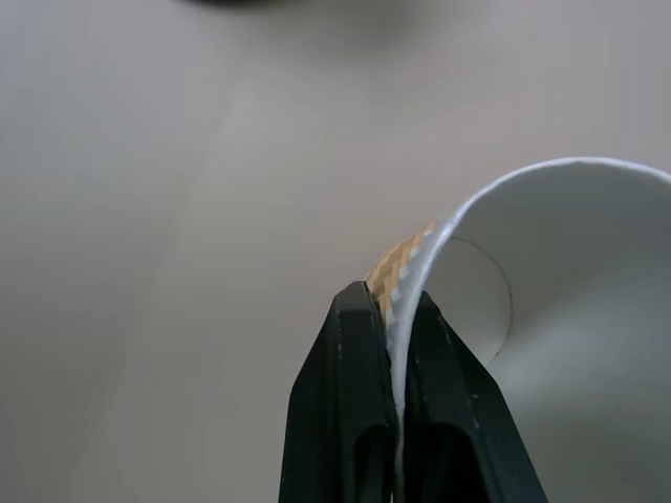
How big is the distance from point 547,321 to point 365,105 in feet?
0.342

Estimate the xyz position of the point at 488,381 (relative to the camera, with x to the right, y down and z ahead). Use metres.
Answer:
(0.024, 0.020, 0.062)

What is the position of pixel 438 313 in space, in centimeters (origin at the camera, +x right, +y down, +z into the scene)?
(1.8, 1.1, 6.9)

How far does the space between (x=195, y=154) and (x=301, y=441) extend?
0.425 feet

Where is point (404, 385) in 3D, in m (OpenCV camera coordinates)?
(0.011, 0.020, 0.062)

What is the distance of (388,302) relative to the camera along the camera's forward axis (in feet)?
0.232

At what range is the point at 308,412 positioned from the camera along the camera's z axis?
0.060m

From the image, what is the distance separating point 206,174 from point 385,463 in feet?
0.431

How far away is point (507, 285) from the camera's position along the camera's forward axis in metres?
0.134

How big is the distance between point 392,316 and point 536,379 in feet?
0.276

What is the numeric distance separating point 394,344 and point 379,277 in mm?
24

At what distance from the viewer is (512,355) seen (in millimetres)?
136

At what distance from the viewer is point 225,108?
0.528ft

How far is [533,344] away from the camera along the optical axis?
5.14 inches

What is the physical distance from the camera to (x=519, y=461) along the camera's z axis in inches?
2.14

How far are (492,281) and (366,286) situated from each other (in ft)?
0.218

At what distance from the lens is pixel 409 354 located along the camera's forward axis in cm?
6.4

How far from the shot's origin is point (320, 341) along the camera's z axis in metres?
0.069
